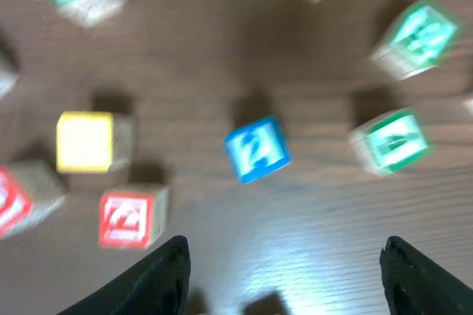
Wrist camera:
For alignment with the yellow block, the direction of travel is left.
For alignment with the blue-bordered cube at (255, 142), the direction of travel is left.
Only counting the approach direction, the yellow block is forward of the fingertip plane by 8.9 cm.
On the wrist cam picture, the yellow block is away from where the fingers aim, vertically, by 0.6 cm up.
Only counting the approach direction, the blue-bordered cube at (255, 142) is forward of the fingertip plane by 9.0 cm.
